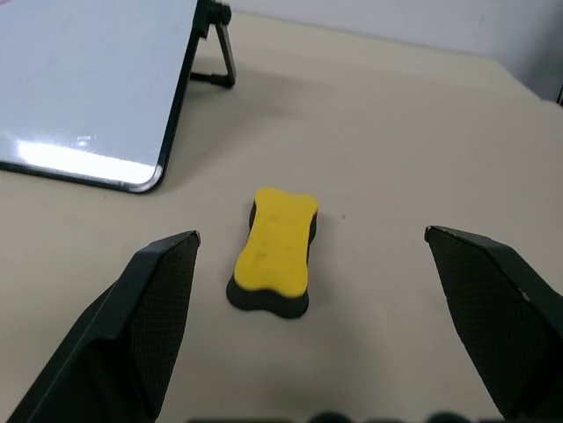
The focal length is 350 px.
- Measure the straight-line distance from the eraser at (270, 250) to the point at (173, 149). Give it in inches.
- 4.7 in
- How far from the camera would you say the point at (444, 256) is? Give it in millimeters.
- 95 mm
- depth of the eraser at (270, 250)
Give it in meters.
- 0.165 m
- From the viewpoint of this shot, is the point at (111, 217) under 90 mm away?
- No
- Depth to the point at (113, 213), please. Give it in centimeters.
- 19.2 cm
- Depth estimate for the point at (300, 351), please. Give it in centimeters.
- 14.7 cm
